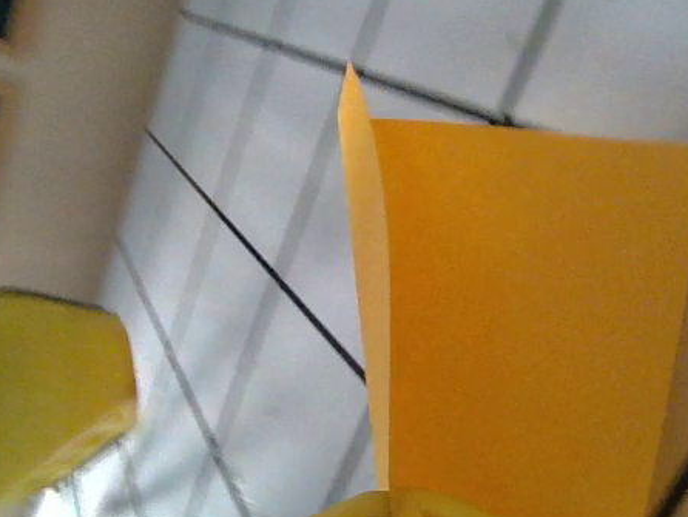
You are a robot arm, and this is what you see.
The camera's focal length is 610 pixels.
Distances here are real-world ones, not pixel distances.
the spot at (x=26, y=357) → the spot at (x=125, y=10) length = 48.0 centimetres
the spot at (x=125, y=10) depth estimate = 55.2 centimetres
the spot at (x=330, y=432) ↔ the spot at (x=505, y=440) distance = 12.3 centimetres
straight-line distance the spot at (x=225, y=432) to the spot at (x=332, y=428) = 9.6 centimetres
the spot at (x=225, y=432) vs the spot at (x=26, y=357) farther = the spot at (x=225, y=432)
distance camera to the spot at (x=202, y=90) = 43.8 centimetres
the spot at (x=332, y=428) distance from lens = 23.4 centimetres
distance from camera to the spot at (x=330, y=432) = 23.3 centimetres
